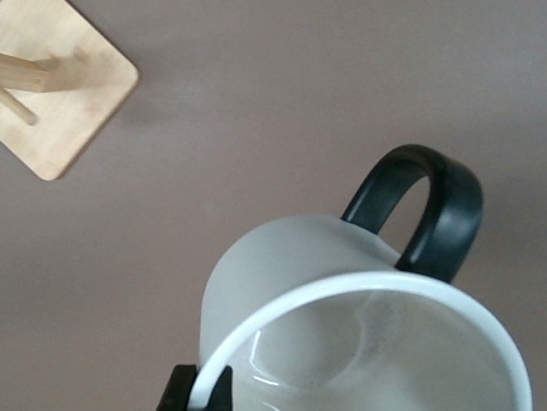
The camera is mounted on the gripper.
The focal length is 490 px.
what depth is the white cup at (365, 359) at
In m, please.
0.207 m

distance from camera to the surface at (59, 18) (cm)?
49.0 cm

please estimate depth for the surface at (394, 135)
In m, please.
0.516 m

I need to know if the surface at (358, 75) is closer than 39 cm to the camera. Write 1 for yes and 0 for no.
0

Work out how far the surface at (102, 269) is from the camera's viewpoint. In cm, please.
54.3 cm

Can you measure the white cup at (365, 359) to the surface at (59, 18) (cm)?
46.0 cm

